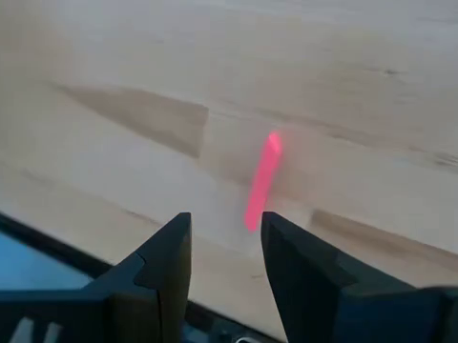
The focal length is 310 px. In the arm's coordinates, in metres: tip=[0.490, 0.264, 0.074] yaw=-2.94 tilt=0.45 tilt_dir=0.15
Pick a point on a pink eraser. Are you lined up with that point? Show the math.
Pink eraser: at (272, 149)
Where the gripper would land: (276, 169)
Error right in the image ≈ -0.003 m
Error up in the image ≈ 0.011 m
Image right, in the arm's axes = (cos(yaw), sin(yaw)) = (cos(-2.94), sin(-2.94)) = (-0.980, -0.200)
Image up, in the arm's axes = (-sin(yaw), cos(yaw)) = (0.200, -0.980)
Move = error right * image right + error up * image up = -0.003 * (-0.980, -0.200) + 0.011 * (0.200, -0.980) = (0.005, -0.010) m
New position = tip + move = (0.490, 0.264) + (0.005, -0.010) = (0.495, 0.254) m
Length of the move = sqrt(0.005^2 + (-0.010)^2) = 0.011 m
Lined up (within 0.02 m)? 0.011 < 0.02, so yes
